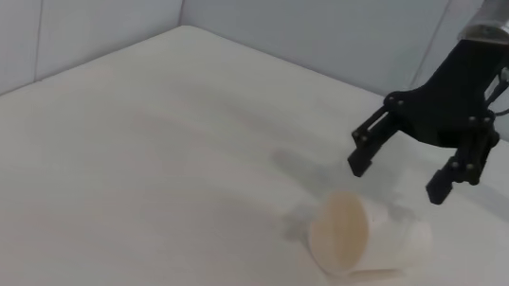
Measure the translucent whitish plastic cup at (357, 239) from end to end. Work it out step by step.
Physical size ~ 10.1 cm
Edge pixels: (312, 221), (417, 264)
Size in pixels = sqrt((417 - 312)**2 + (264 - 221)**2) = 113 px
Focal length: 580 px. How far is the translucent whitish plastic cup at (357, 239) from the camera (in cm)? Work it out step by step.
Depth = focal length * physical size / size in pixels = 580 * 10.1 / 113 = 51.8 cm
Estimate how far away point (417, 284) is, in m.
0.51
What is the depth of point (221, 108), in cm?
72.4
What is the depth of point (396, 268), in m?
0.51
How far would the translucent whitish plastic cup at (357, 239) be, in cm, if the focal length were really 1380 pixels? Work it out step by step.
Depth = focal length * physical size / size in pixels = 1380 * 10.1 / 113 = 123.3 cm
